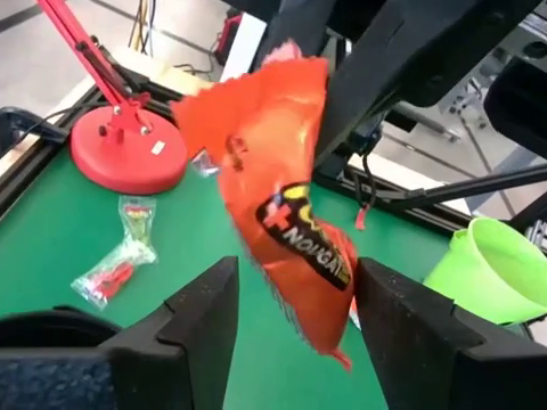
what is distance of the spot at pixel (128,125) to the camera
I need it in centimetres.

43.1 centimetres

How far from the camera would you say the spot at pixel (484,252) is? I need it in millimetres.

561 millimetres

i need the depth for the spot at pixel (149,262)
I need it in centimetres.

38.8 centimetres

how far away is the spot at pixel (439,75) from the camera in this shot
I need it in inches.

4.6 inches

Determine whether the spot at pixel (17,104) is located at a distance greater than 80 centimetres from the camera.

Yes

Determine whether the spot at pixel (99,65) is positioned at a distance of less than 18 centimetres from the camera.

No

